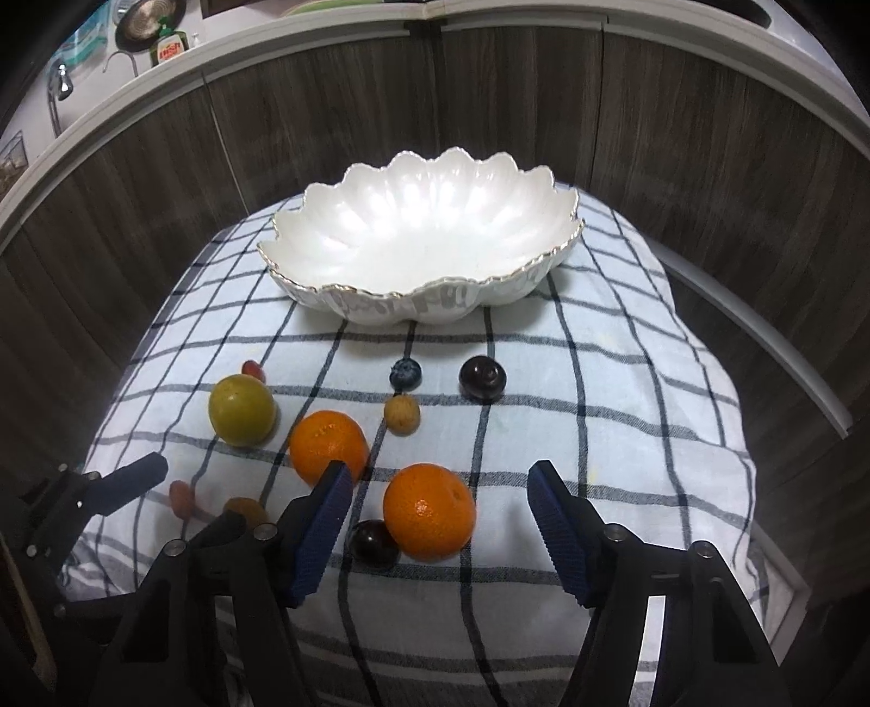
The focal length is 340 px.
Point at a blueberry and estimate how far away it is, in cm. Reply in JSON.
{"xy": [405, 374], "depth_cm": 21.6}
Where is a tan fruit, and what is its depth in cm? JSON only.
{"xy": [403, 415], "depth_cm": 19.1}
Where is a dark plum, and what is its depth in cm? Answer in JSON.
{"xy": [374, 544], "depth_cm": 14.1}
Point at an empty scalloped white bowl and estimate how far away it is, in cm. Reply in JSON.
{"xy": [381, 310], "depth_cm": 20.3}
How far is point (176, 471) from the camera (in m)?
0.188
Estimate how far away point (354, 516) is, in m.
0.172
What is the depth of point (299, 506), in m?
0.088
